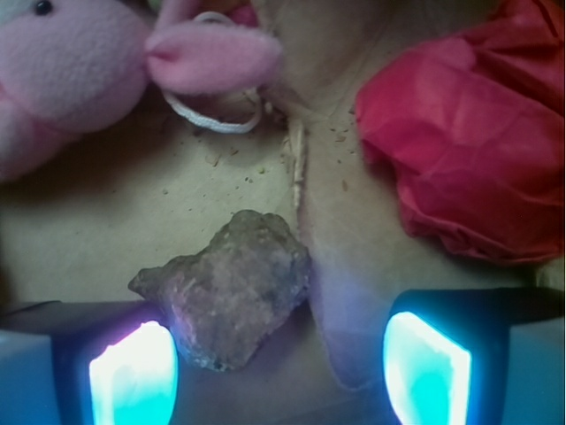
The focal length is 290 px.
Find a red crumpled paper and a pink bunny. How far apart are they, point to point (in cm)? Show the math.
Red crumpled paper: at (468, 134), depth ≈ 4.7 cm
Pink bunny: at (61, 80), depth ≈ 5.5 cm
Offset in the image plane ≈ 7.7 cm
Depth offset = 5.5 - 4.7 = 0.8 cm
Total distance = √(offset in the image plane² + depth offset²) = √(7.7² + 0.8²) = 7.7 cm
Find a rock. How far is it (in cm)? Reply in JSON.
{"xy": [228, 297], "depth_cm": 6.1}
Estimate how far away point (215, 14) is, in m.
0.068
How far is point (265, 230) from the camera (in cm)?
6.7
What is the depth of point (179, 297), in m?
0.061
